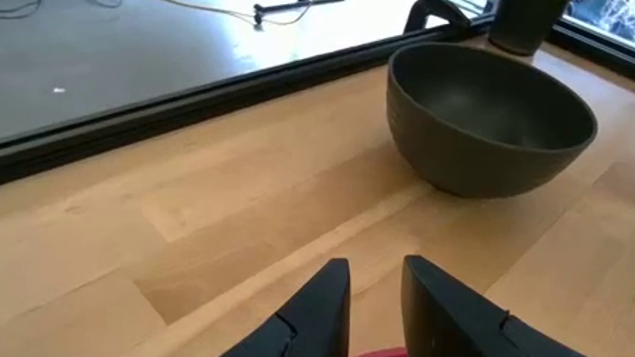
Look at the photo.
Side of the black bowl at (490, 126) with respect to the end effector: left or right? right
From the tips of the fingers, how far forward along the approach axis is the black bowl at (490, 126)? In millimetres, please. about 298 mm
